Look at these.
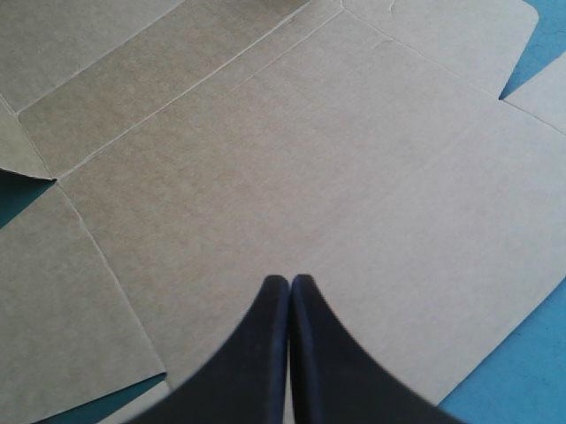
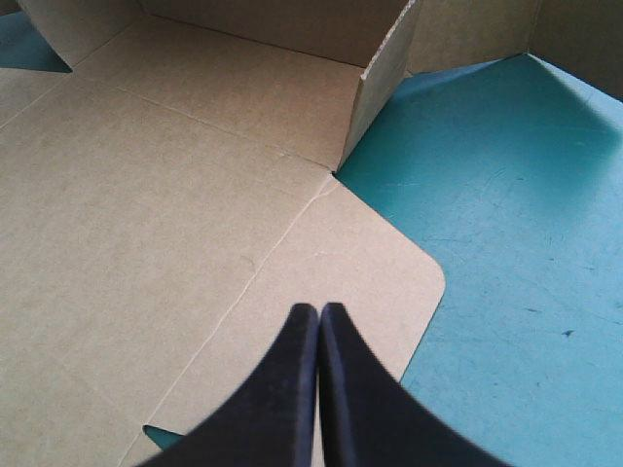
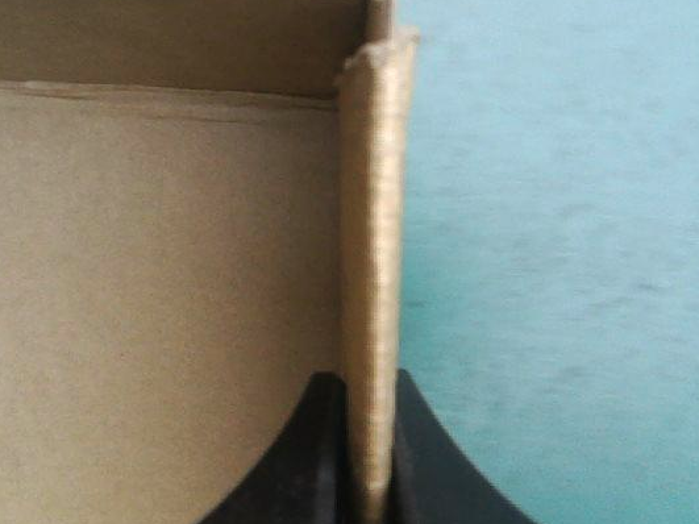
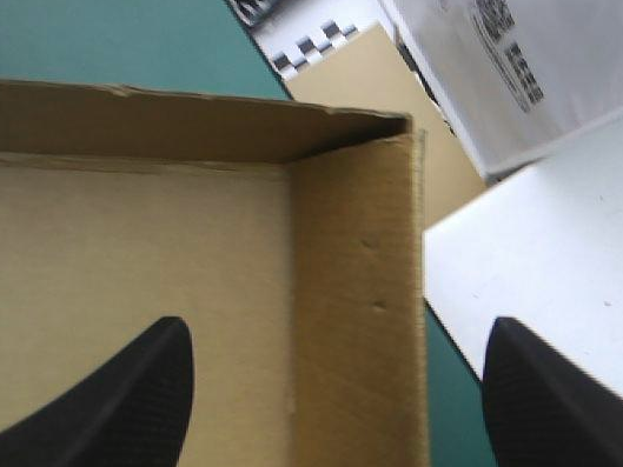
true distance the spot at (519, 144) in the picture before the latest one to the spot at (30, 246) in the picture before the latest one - 137mm.
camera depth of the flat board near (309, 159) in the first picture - 332mm.
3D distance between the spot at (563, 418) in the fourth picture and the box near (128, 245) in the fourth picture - 242mm.
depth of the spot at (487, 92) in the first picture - 357mm.
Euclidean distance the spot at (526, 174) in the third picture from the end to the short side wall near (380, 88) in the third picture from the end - 109mm.
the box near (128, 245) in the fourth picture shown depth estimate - 290mm.
